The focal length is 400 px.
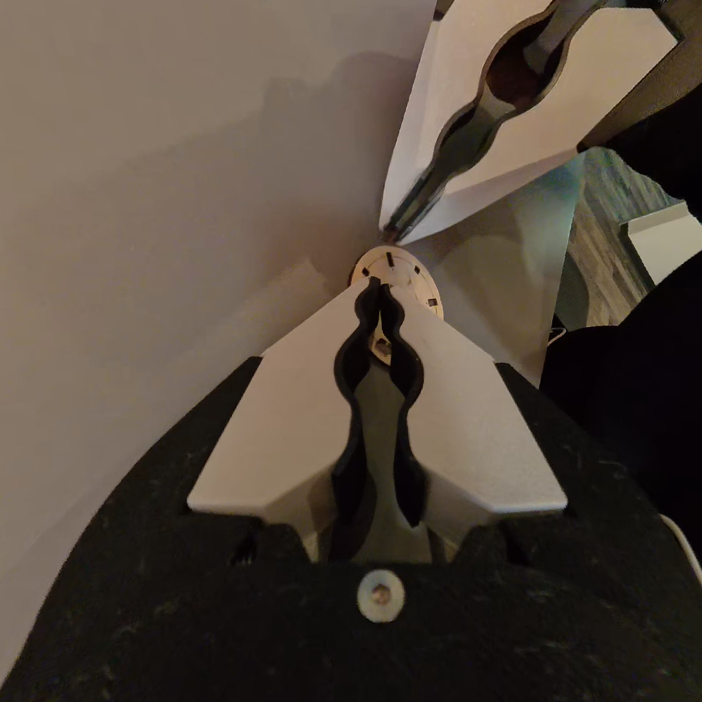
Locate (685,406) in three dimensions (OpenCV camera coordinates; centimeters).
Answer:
(17.3, 2.8, 19.0)

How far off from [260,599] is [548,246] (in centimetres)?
28.3

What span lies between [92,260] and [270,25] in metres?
0.116

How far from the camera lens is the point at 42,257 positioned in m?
0.098

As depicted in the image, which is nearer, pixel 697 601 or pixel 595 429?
pixel 697 601

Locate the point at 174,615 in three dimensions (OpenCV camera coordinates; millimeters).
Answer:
(-21, 31, 53)

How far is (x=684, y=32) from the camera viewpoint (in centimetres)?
10.2

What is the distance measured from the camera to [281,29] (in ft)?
0.492

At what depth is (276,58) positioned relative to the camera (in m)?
0.147

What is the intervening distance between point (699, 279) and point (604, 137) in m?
0.160

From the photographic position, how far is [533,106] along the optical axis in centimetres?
11.2

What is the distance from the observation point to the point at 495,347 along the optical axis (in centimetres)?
20.5

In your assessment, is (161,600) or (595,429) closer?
(161,600)

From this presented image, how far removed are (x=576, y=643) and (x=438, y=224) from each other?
115 millimetres

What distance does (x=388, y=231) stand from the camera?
13.6cm

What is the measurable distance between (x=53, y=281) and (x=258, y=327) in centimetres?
5.0

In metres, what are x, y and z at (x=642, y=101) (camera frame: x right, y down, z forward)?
(0.089, -0.076, 0.108)

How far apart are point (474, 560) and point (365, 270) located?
4.58 inches

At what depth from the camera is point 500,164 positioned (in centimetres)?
11.7

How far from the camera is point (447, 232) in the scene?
196 millimetres
